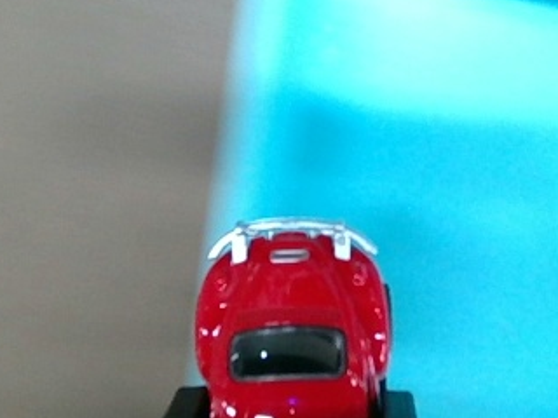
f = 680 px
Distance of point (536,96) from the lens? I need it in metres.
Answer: 0.280 m.
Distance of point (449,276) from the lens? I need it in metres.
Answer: 0.305 m.
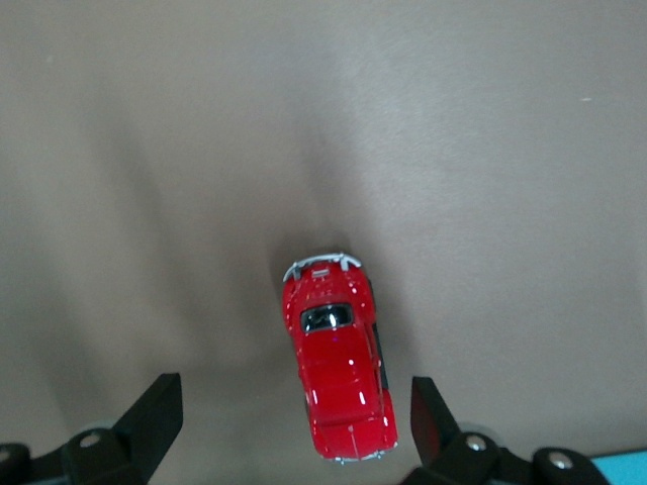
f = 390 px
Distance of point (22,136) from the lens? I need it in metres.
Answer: 0.198 m.
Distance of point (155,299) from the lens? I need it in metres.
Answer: 0.213 m.
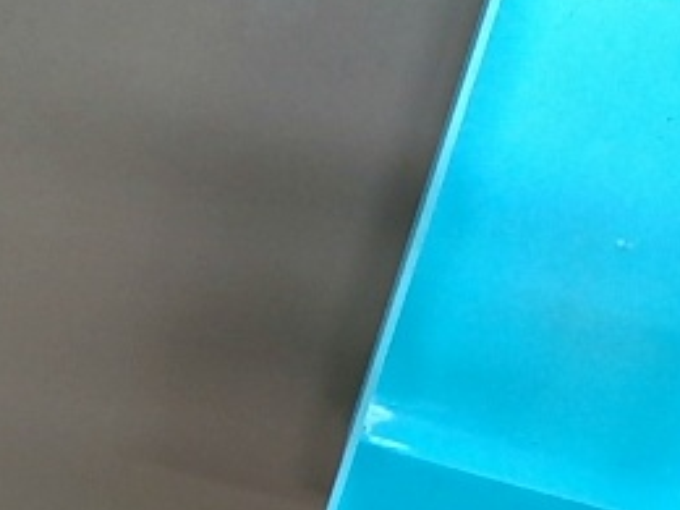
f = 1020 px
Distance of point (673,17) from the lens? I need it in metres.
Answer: 0.512 m.
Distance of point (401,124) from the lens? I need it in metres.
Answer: 0.527 m.
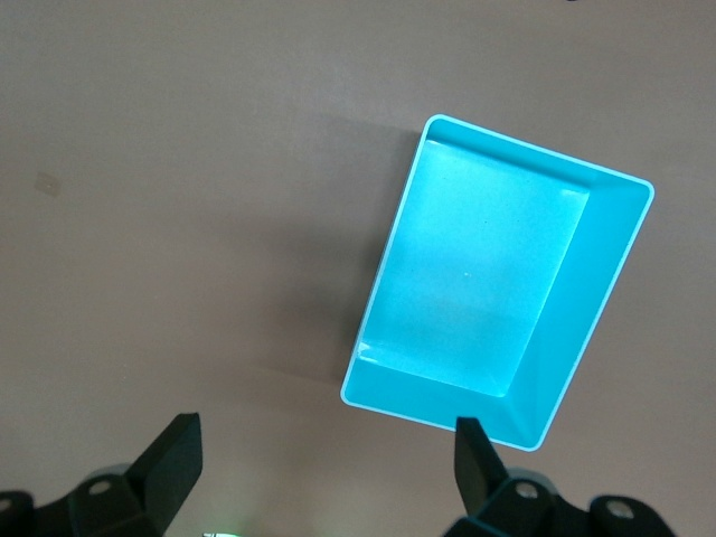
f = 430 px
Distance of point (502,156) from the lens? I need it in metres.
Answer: 0.502 m.
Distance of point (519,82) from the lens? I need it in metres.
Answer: 0.497 m.
